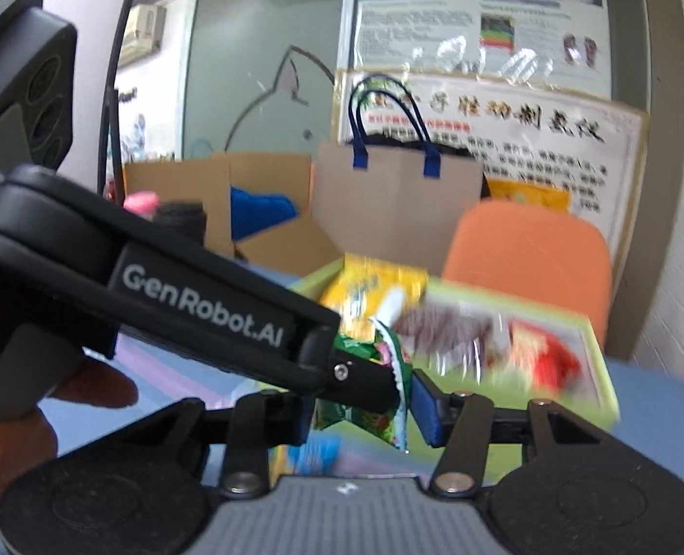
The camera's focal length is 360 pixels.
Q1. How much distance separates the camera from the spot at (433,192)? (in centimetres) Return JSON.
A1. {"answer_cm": 84.6}

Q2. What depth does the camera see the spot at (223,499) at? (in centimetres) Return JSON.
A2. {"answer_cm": 5.2}

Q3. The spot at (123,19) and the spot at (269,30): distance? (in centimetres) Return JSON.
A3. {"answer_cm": 75.4}

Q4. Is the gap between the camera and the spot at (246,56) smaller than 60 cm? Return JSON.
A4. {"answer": false}

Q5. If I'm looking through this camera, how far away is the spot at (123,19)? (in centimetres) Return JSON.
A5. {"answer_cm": 58.4}

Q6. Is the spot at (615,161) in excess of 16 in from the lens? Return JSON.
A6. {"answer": true}

